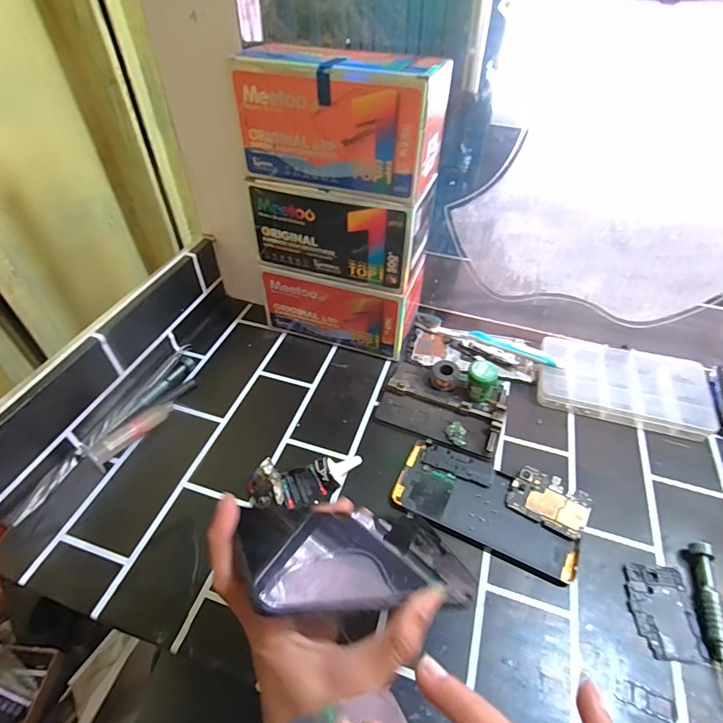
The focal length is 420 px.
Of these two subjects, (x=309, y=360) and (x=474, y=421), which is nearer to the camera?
(x=474, y=421)

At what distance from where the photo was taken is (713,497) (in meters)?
0.40

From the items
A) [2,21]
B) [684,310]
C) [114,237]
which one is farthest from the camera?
[114,237]

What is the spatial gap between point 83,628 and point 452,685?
3.508ft

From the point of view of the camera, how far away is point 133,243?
3.076 ft

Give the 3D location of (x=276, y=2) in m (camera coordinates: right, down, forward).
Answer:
(-0.081, -0.339, 0.400)

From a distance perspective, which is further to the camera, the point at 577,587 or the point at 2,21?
the point at 2,21

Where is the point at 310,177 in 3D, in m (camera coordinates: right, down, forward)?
(-0.048, -0.173, 0.397)

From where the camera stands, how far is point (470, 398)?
1.507 feet

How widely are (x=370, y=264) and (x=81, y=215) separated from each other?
67.7 cm

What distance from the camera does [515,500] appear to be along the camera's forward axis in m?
0.39

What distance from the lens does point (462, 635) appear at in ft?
1.06

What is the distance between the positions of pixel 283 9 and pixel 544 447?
19.66 inches

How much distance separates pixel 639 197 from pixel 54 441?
59.7 cm

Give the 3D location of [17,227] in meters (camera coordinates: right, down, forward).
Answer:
(-0.568, -0.221, 0.698)

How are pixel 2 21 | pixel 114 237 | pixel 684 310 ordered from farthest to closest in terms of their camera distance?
pixel 114 237 → pixel 2 21 → pixel 684 310

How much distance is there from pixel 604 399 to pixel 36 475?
57.1 centimetres

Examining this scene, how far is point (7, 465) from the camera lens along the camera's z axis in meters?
0.35

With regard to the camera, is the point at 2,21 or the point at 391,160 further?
the point at 2,21

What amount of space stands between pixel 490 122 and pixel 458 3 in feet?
0.33

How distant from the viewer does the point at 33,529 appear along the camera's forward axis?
362mm

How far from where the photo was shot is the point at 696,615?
329mm

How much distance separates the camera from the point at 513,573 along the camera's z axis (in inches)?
13.80
